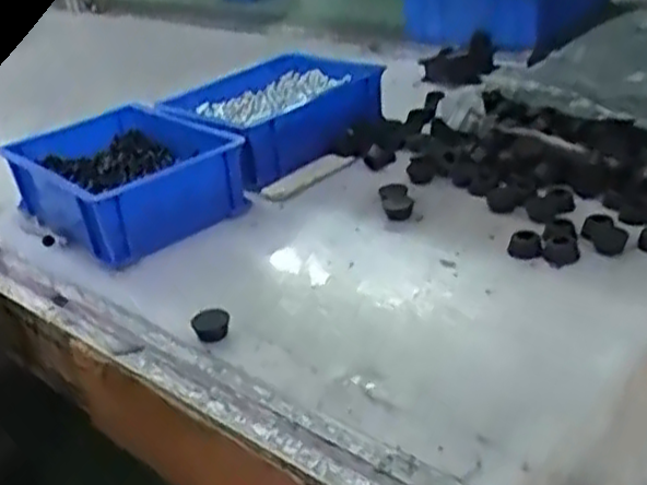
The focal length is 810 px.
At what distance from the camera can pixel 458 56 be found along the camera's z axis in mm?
935

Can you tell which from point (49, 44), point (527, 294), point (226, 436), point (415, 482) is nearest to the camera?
point (415, 482)

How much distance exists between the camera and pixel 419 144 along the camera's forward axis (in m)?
0.75

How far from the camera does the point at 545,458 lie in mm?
400

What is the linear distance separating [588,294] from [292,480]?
236 mm

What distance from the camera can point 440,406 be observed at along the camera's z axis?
1.474 feet

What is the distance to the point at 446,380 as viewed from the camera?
0.47 meters

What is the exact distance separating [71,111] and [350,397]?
101.7 centimetres

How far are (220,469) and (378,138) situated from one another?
378 mm

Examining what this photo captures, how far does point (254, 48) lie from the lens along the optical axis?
1271 millimetres

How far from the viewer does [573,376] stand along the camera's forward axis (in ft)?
1.52

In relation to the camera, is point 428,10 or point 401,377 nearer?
point 401,377

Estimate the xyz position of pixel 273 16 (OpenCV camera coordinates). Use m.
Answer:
(-0.081, -0.366, 1.316)

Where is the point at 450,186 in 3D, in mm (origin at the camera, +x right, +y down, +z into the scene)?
(107, -47, 679)

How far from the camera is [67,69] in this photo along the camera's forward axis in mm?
1394

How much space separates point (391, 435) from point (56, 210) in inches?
16.07

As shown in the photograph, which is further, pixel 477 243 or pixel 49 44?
pixel 49 44

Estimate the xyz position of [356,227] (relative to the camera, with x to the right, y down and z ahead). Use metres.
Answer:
(0.027, -0.012, 0.650)

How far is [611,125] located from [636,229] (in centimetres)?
9.3

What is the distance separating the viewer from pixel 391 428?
17.08 inches

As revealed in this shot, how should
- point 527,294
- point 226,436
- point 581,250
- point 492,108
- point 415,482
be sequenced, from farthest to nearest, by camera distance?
point 492,108
point 581,250
point 527,294
point 226,436
point 415,482

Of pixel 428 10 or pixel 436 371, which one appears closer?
pixel 436 371

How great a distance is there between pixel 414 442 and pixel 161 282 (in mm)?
259
